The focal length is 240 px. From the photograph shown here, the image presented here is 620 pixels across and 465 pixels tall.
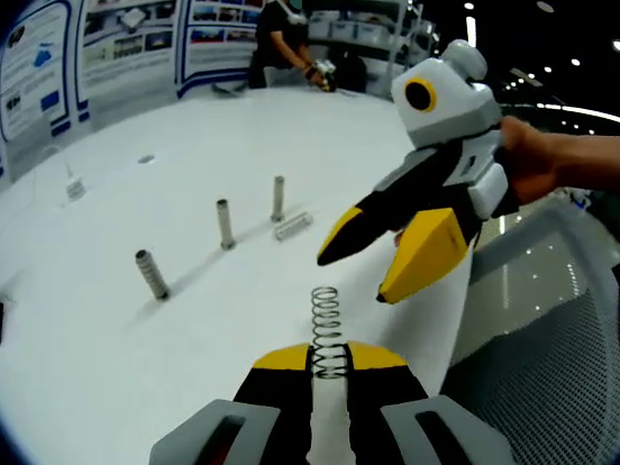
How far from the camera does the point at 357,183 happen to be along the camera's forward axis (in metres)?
0.397

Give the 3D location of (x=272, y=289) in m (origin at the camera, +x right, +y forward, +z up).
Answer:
(-0.036, 0.220, -0.054)

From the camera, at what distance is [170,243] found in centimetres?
24.5

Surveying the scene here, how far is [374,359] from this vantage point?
84 mm

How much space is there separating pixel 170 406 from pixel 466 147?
28.1cm

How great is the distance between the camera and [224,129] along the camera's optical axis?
0.550 metres

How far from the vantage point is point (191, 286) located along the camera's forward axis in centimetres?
20.8

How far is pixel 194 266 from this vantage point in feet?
0.743

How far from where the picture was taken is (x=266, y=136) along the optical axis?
527 millimetres

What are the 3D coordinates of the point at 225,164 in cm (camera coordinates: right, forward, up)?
(-15.3, 39.9, 12.2)

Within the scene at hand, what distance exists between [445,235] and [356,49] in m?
2.785

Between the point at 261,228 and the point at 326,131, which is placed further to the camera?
the point at 326,131

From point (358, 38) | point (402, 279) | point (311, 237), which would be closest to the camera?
point (402, 279)

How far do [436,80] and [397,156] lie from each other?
17.44 inches

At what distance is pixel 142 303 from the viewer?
0.596 ft

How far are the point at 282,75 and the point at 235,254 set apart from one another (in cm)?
148.9

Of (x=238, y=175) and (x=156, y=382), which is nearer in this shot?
(x=156, y=382)

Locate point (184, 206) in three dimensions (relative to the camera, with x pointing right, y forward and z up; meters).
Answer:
(-0.175, 0.299, 0.037)

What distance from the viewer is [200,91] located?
1.875m

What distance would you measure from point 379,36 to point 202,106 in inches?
80.98

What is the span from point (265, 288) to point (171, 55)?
2301mm

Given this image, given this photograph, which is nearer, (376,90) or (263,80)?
(263,80)

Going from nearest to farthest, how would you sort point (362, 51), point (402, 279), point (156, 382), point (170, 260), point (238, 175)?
point (402, 279)
point (156, 382)
point (170, 260)
point (238, 175)
point (362, 51)
